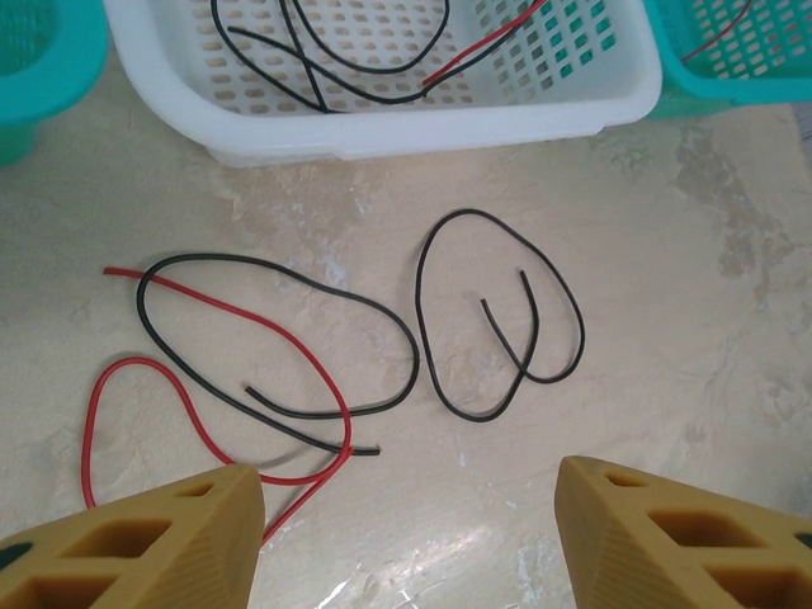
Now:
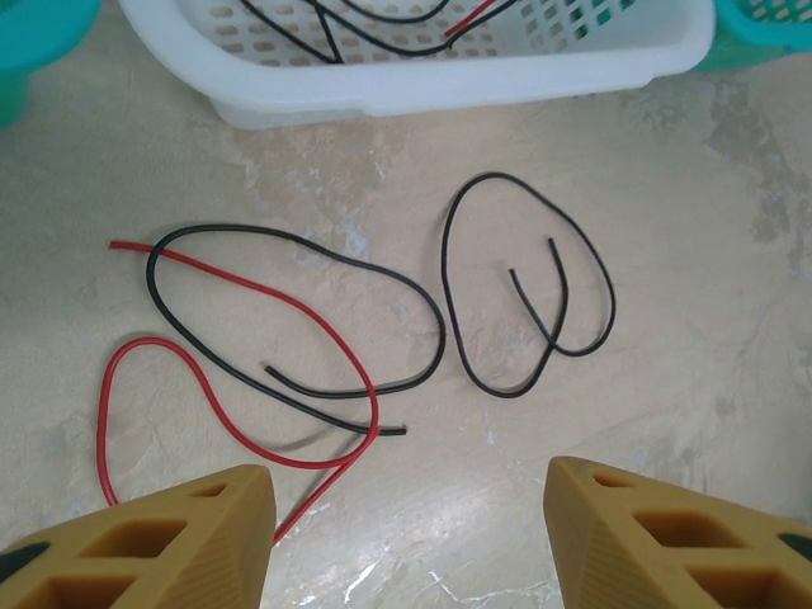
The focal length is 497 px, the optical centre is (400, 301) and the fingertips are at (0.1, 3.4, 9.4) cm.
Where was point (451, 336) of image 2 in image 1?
[424, 361]
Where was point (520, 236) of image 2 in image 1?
[493, 268]
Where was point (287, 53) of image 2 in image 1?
[275, 99]
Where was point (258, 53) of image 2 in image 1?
[248, 99]
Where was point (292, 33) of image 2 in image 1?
[280, 81]
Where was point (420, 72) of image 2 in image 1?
[396, 120]
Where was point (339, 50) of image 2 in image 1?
[323, 97]
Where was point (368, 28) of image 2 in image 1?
[351, 78]
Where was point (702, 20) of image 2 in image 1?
[651, 75]
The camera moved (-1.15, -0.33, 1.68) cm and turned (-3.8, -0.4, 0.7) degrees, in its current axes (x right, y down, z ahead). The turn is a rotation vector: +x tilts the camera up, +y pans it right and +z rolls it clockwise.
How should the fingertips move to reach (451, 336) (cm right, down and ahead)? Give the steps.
Same point in image 1: (424, 361)
Lens distortion: small
Corrected for the turn = (424, 361) rotated by (3.8, 0.4, -0.7) degrees = (428, 327)
Parallax in x = 428 - 451 = -23 px
Pixels from centre = 428 - 400 = 28 px
Depth = (focal length × move right - pixels from centre × move ahead) / parallax = (497 × (-1.15) - 28 × 1.68) / (-23) = (-571.55 - 47.04) / (-23) = -618.59 / (-23) = 26.9 cm
Right of the camera = (x - centre x) × depth / focal length = (451 - 400) × 26.9 / 497 = 2.8 cm
Down from the camera = (y - centre y) × depth / focal length = (336 - 301) × 26.9 / 497 = 1.9 cm
From the fingertips = (right, down, depth) - fingertips = (2.8, 1.9, 26.9) - (0.1, 3.4, 9.4) = (2.7, -1.5, 17.5) cm
Is that point where the fingertips would close? no
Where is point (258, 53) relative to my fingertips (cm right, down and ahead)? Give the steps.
Same point in image 1: (248, 99)
Lens distortion: small
Corrected for the turn = (248, 99) rotated by (3.8, 0.4, -0.7) degrees = (245, 62)
Parallax in x = 245 - 258 = -13 px
Pixels from centre = 245 - 400 = -155 px
Depth = (focal length × move right - pixels from centre × move ahead) / parallax = (497 × (-1.15) - (-155) × 1.68) / (-13) = (-571.55 - (-260.4)) / (-13) = -311.15 / (-13) = 23.9 cm
Right of the camera ≈ -7.0 cm
Down from the camera ≈ -12.0 cm
From the fingertips = (right, down, depth) - fingertips = (-7.0, -12.0, 23.9) - (0.1, 3.4, 9.4) = (-7.1, -15.4, 14.5) cm
Is that point where the fingertips would close? no
